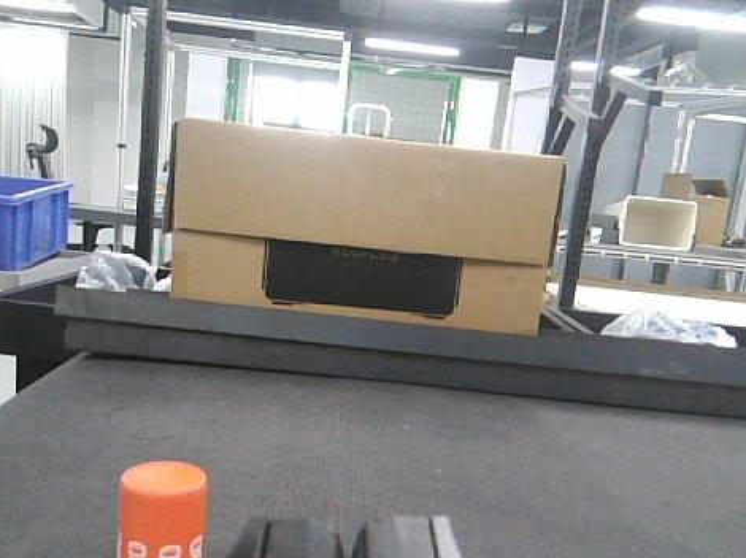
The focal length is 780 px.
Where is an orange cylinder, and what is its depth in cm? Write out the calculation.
Pixel: (164, 495)
Edges: (117, 545), (200, 549)
Apparent span = sqrt((200 - 117)^2 + (549 - 545)^2) = 83 px
Actual span: about 4.3 cm
Distance = focal length * actual span / apparent span = 780 * 4.3 / 83 = 40.4 cm
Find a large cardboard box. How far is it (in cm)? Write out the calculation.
Pixel: (354, 225)
Edges: (170, 206), (551, 247)
Apparent span = sqrt((551 - 170)^2 + (247 - 206)^2) = 383 px
Actual span: about 46.9 cm
Distance = focal length * actual span / apparent span = 780 * 46.9 / 383 = 95.5 cm
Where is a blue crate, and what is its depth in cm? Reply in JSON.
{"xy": [23, 213], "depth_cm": 160.7}
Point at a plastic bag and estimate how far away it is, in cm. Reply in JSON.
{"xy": [661, 325], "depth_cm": 171.6}
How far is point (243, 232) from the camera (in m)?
0.950
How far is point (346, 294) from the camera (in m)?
0.972
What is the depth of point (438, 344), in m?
0.952
